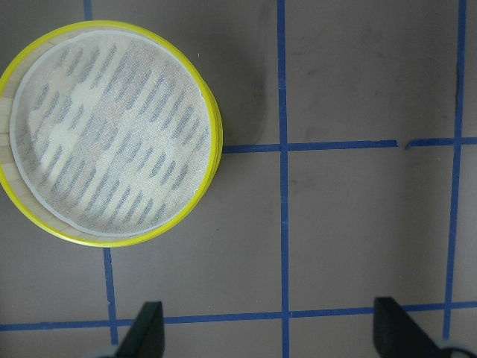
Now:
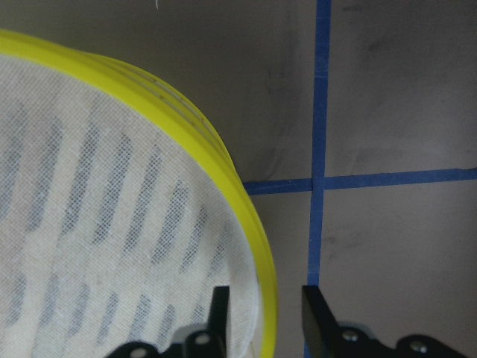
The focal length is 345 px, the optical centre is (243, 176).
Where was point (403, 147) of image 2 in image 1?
[333, 127]
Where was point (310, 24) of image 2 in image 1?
[275, 62]
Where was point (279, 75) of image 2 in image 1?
[259, 88]
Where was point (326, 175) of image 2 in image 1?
[288, 142]
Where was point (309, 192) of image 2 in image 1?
[279, 152]
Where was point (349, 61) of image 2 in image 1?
[297, 80]
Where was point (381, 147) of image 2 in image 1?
[320, 126]
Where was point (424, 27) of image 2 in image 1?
[338, 61]
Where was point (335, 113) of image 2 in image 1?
[291, 107]
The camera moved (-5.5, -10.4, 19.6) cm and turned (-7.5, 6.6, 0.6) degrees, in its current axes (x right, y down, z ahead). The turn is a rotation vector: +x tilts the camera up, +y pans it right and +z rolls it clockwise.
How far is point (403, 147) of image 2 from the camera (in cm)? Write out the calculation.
In image 1: (333, 127)
Lens distortion: small
Without the rotation = (333, 127) rotated by (7.5, -6.6, -0.6) degrees = (293, 81)
Disparity in x = 293 - 403 = -110 px
Pixels from centre = 293 - 243 = 50 px
Depth = (focal length * move right - pixels from centre * move ahead) / disparity = (345 * (-5.5) - 50 * 19.6) / (-110) = (-1897.5 - 980) / (-110) = -2877.5 / (-110) = 26.2 cm
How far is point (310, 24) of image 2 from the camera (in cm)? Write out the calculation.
In image 1: (275, 62)
Lens distortion: small
Without the rotation = (275, 62) rotated by (7.5, -6.6, -0.6) degrees = (234, 10)
Disparity in x = 234 - 310 = -76 px
Pixels from centre = 234 - 243 = -9 px
Depth = (focal length * move right - pixels from centre * move ahead) / disparity = (345 * (-5.5) - (-9) * 19.6) / (-76) = (-1897.5 - (-176.4)) / (-76) = -1721.1 / (-76) = 22.6 cm
